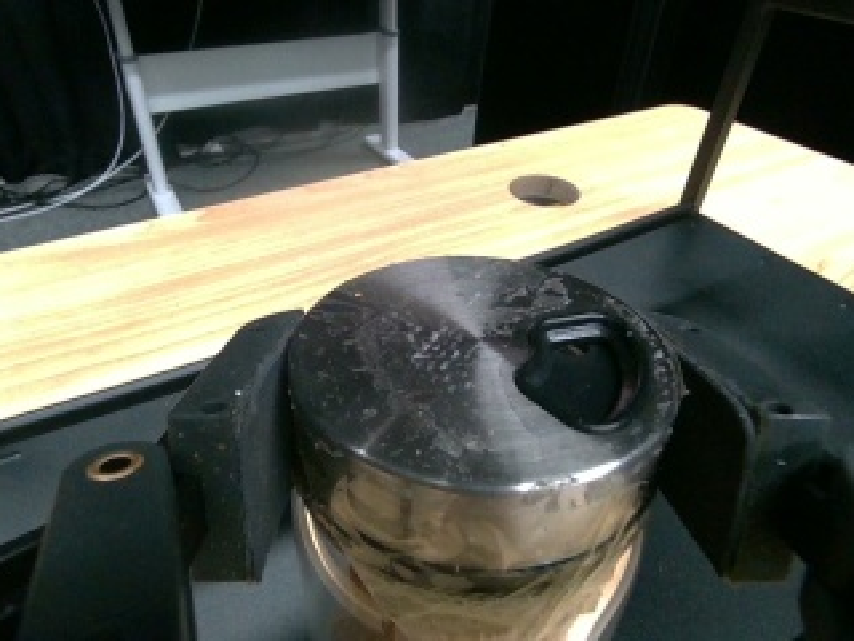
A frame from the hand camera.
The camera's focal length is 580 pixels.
Q1. For a two-finger grasp, how wide is the metal lid at pixel [484, 380]? Reply in plain English.
A1. It measures about 44 mm.

Q2. Tell me how far into the scene the metal lid at pixel [484, 380] sits, measured from the camera. Reply in plain English.
A2. Approximately 69 mm.

